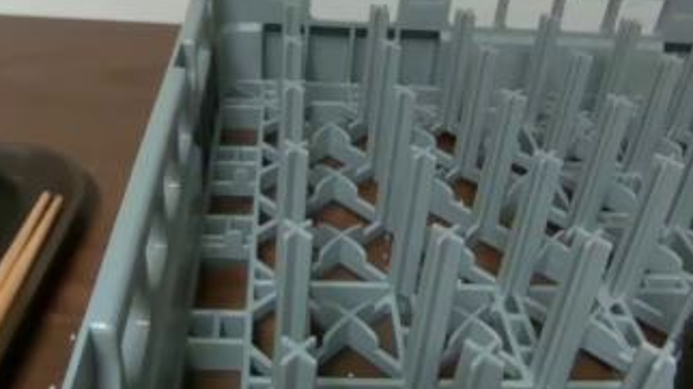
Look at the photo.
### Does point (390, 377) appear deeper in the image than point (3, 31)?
no

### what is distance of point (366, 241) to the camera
~14.3 inches

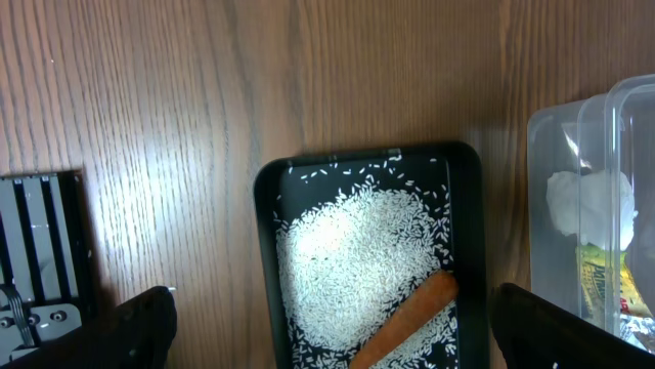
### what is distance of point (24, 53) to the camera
~10.4 inches

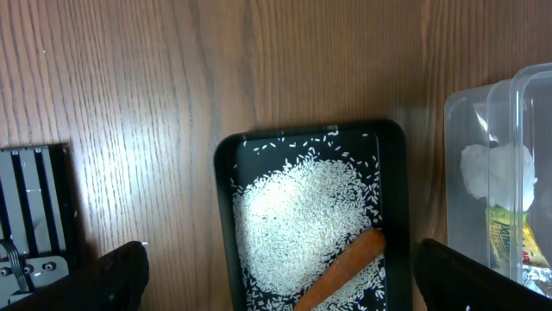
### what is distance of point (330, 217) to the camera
~12.4 inches

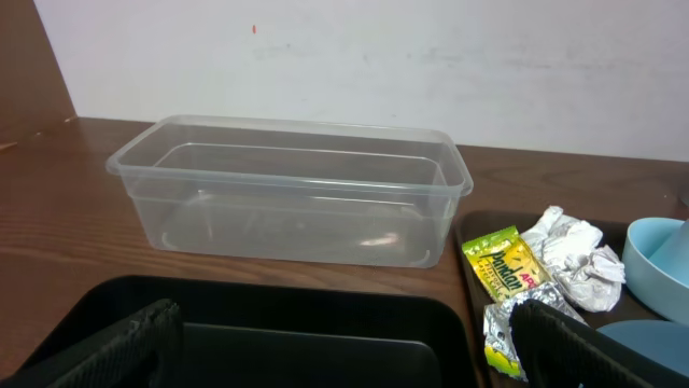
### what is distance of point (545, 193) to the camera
~18.7 inches

